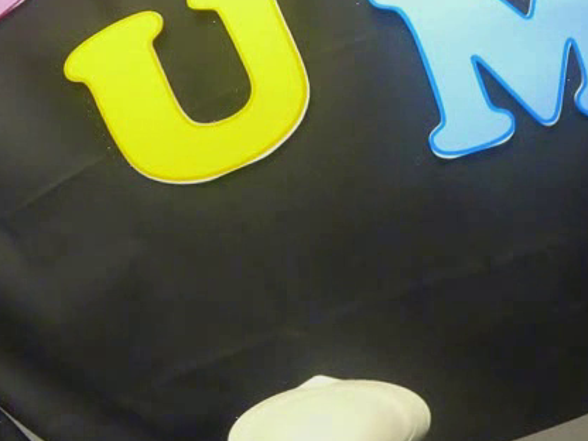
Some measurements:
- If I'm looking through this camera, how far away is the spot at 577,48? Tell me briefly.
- Roughly 498mm.
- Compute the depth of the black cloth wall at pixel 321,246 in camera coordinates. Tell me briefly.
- Estimated at 632mm.
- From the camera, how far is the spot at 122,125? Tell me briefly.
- 594mm, roughly.
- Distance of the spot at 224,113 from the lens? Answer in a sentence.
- I'd say 602mm.
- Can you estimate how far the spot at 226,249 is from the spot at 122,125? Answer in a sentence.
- I get 249mm.
